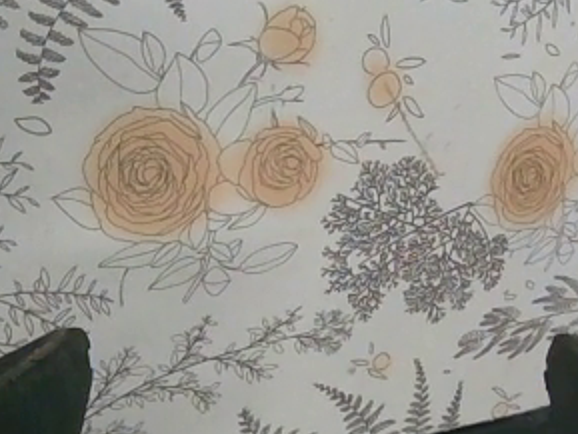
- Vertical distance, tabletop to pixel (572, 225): 0.0cm.
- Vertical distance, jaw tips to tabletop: 10.1cm.
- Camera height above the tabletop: 21.7cm.
